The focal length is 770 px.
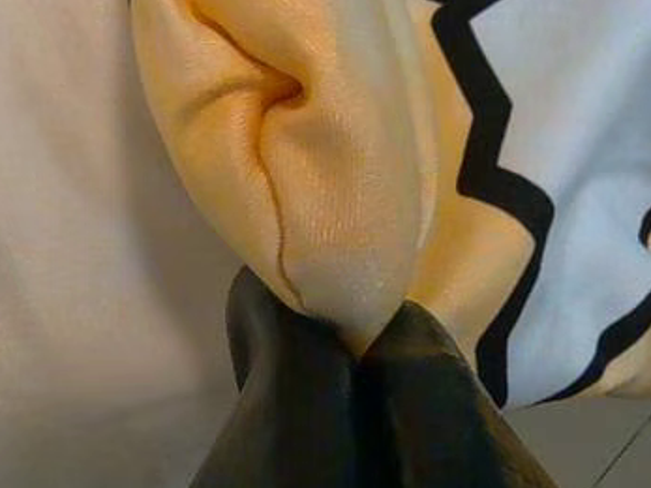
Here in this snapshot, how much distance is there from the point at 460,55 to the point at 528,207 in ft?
0.089

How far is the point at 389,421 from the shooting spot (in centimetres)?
7.0

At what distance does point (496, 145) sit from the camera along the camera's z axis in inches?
4.84

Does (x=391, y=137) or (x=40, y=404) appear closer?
(x=391, y=137)

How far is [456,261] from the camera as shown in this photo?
116 millimetres

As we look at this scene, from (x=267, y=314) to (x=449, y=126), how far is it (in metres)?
0.054

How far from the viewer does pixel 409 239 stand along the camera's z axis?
0.081 meters

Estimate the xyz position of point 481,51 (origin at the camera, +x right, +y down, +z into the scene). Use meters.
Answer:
(0.025, -0.031, 0.127)

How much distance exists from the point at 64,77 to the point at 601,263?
100 millimetres

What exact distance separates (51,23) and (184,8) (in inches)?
1.62

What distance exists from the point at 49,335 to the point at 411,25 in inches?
2.85

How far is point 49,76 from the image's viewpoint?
11.1 centimetres

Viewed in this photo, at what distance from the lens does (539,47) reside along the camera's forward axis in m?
0.129

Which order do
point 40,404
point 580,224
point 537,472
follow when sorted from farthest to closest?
point 580,224, point 40,404, point 537,472

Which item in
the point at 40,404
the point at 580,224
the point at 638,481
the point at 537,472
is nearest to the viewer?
the point at 537,472

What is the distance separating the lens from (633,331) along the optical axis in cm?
16.2

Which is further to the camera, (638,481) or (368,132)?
(638,481)

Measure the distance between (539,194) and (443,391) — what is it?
0.198 ft

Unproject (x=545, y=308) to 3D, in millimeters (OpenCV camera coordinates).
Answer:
(38, 11, 135)

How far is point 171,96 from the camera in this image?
0.083m

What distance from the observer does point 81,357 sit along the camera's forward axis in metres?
0.105

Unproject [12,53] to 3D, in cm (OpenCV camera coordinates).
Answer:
(-4.6, -2.8, 11.0)

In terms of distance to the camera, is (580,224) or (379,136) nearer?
(379,136)
